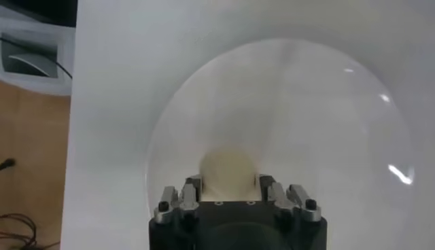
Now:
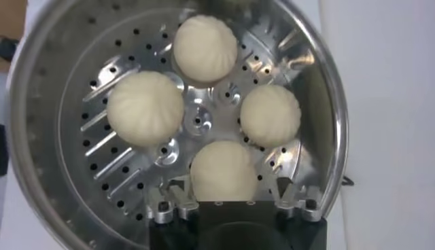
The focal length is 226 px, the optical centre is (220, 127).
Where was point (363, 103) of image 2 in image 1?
out of view
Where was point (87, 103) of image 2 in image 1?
out of view
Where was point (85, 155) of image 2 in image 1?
out of view
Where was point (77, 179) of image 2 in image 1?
out of view
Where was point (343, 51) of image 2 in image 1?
out of view
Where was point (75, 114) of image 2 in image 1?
out of view
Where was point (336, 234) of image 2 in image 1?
out of view
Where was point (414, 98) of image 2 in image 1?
out of view
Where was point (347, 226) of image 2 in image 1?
out of view
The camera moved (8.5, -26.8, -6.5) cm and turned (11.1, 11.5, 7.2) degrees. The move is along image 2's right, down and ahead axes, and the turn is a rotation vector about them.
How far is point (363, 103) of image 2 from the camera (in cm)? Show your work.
In image 1: out of view, so can't triangulate
Depth ≈ 46.5 cm
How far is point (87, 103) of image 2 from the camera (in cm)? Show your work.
In image 1: out of view, so can't triangulate
Depth ≈ 23.0 cm
